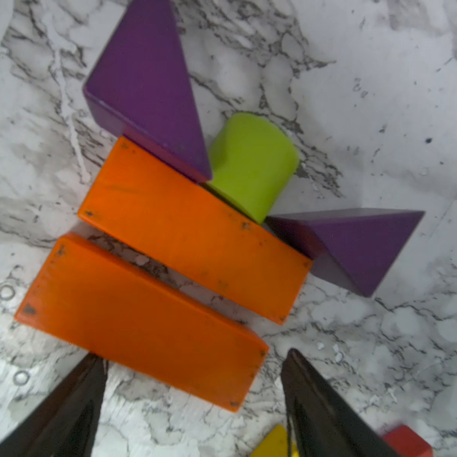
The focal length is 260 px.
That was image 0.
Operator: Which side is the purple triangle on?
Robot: Left
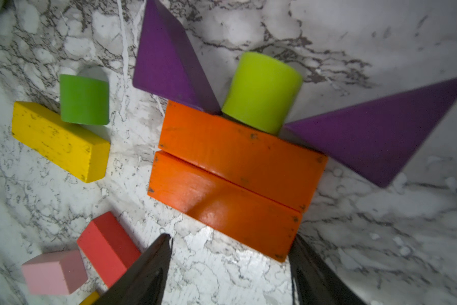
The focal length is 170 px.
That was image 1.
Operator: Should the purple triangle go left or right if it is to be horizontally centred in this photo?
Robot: Left
